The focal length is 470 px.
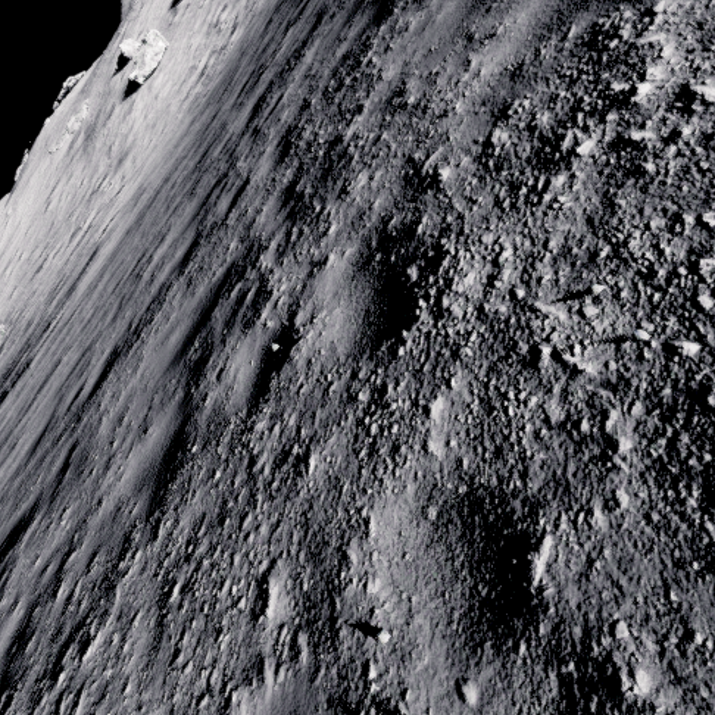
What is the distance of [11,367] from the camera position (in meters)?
19.6

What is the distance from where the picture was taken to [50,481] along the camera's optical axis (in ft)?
18.9

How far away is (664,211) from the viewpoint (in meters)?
1.55

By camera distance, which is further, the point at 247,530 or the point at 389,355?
the point at 247,530

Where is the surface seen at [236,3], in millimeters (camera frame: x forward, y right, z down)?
(26984, -7263, -21192)

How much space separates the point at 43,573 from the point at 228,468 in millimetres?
2715

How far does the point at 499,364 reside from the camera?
1.74m

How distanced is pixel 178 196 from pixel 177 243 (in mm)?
3677

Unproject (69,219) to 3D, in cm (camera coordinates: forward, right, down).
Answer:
(2971, -1841, -886)

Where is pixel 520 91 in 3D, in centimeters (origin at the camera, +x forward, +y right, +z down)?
(252, 90, -147)

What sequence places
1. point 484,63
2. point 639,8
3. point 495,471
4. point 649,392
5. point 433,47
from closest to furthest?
1. point 649,392
2. point 495,471
3. point 639,8
4. point 484,63
5. point 433,47

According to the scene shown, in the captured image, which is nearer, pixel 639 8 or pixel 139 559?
pixel 639 8

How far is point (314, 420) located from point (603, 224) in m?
1.56

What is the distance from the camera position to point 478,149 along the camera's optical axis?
2.54 metres

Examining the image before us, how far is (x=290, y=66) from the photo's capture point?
8587mm

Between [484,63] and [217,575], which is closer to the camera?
[217,575]

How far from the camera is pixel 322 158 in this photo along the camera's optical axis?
14.7 ft

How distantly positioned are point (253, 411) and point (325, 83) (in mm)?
4924

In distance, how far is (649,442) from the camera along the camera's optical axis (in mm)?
1261

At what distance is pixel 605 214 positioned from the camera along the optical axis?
1.71 metres

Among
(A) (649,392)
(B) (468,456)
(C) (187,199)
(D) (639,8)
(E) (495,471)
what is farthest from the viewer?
(C) (187,199)

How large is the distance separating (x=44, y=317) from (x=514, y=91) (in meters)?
23.0

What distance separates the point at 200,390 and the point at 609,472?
311 cm
